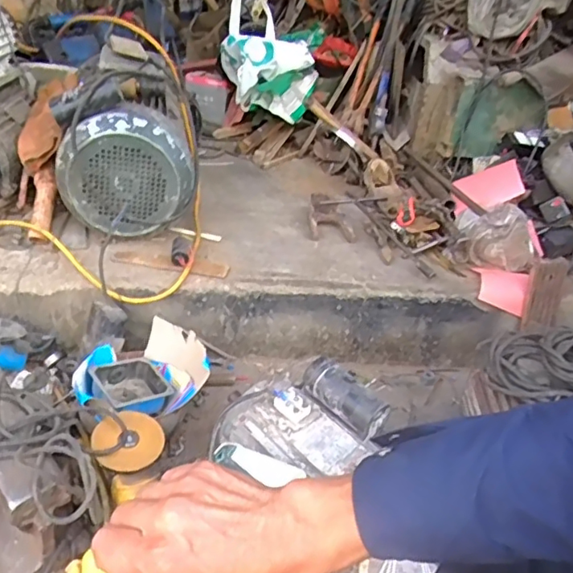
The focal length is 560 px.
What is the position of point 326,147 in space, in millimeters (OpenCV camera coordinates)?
(119, -411, 1638)

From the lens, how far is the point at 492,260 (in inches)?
46.50

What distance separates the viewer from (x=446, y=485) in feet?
1.07

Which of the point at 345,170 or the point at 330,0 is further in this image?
the point at 330,0

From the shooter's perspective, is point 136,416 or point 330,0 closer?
point 136,416

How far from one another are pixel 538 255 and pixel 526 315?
151 mm

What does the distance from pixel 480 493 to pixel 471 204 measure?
102.8cm

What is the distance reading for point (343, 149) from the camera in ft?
5.18

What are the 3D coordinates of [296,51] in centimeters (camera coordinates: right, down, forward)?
(3.0, -73.6, 172.9)

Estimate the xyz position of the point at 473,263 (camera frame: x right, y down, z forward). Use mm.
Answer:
(402, -50, 1188)

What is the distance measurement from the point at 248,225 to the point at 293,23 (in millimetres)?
1595

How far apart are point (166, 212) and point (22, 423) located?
0.50 meters

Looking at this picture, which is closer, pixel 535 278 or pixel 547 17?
pixel 535 278

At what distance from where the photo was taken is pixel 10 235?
111.2cm

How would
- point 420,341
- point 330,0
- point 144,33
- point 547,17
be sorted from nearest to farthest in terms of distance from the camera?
1. point 420,341
2. point 144,33
3. point 547,17
4. point 330,0

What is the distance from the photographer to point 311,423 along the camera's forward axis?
2.501ft

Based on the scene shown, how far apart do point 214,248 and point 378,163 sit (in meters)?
0.53

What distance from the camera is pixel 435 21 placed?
1664 mm

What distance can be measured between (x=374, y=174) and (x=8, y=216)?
87.3cm

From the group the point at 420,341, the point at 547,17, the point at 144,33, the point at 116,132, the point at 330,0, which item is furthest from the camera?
the point at 330,0

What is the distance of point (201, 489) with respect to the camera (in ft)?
1.19

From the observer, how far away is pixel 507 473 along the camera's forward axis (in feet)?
1.04

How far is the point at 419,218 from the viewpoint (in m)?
1.25
